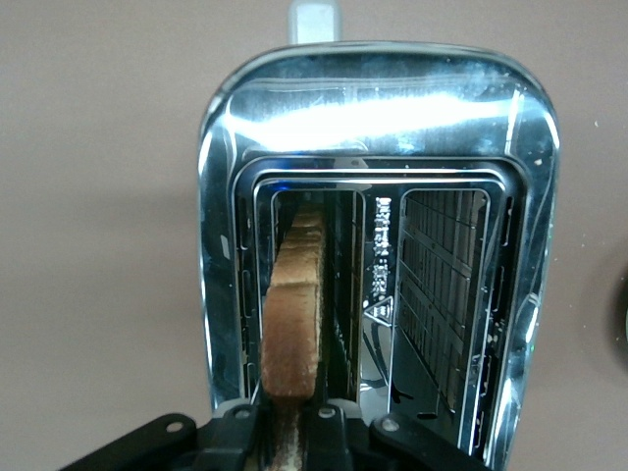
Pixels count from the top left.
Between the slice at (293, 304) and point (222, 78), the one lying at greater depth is point (222, 78).
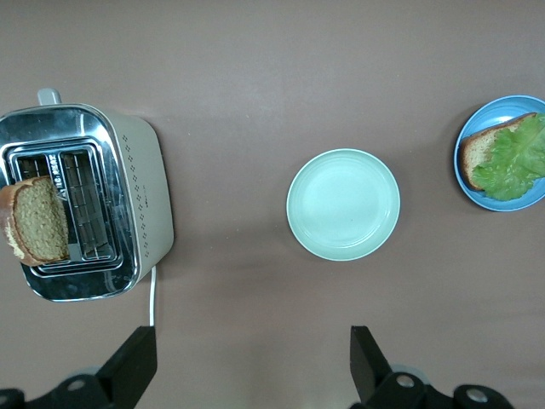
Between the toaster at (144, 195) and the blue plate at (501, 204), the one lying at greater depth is the blue plate.
